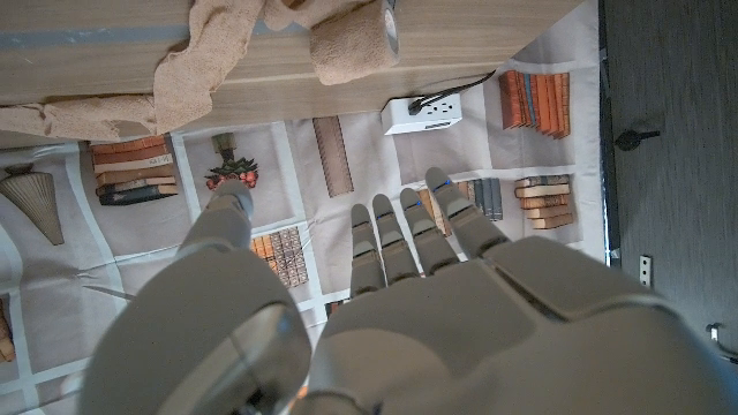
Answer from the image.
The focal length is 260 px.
If you measured from the camera, how much farther would point 630,106 be than point 160,53?
Around 935 millimetres deeper.

which is deeper point 611,70 or point 87,314
Point 611,70 is further.

Okay, point 453,138 versus point 134,113: which one's closer to the camera?
The nearer one is point 134,113.

Point 336,224 — depth?
Its depth is about 524 millimetres.

Measure how far point 336,224 and point 453,138 are from each other.
About 305 millimetres apart.

What distance separates point 611,70 from point 160,53?
My estimate is 1754 millimetres.

